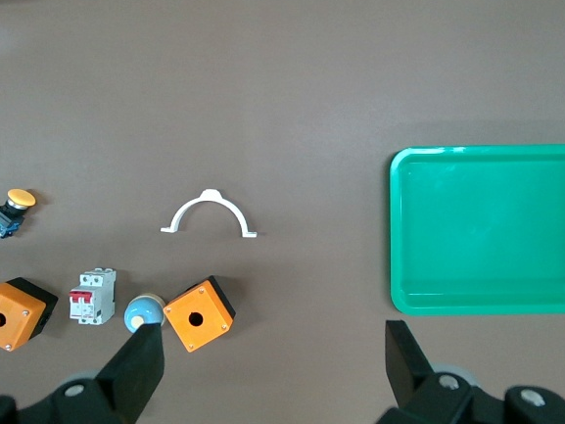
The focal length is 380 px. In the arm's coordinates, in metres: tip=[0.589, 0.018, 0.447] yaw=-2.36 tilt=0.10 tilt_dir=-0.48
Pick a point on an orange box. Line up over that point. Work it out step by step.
Orange box: pixel (202, 313)
Spot straight below the gripper: (298, 220)
Error right in the picture ≈ -0.142 m
Error up in the picture ≈ -0.129 m
Picture right, in the arm's axes = (cos(yaw), sin(yaw)) = (cos(-2.36), sin(-2.36)) = (-0.710, -0.704)
Picture up, in the arm's axes = (-sin(yaw), cos(yaw)) = (0.704, -0.710)
Move = error right × picture right + error up × picture up = -0.142 × (-0.710, -0.704) + (-0.129) × (0.704, -0.710) = (0.010, 0.192) m
New position = tip + move = (0.589, 0.018) + (0.010, 0.192) = (0.599, 0.210) m
Distance to move = √(0.010² + 0.192²) = 0.192 m
Already lined up (within 0.02 m)? 0.192 ≥ 0.02, so no
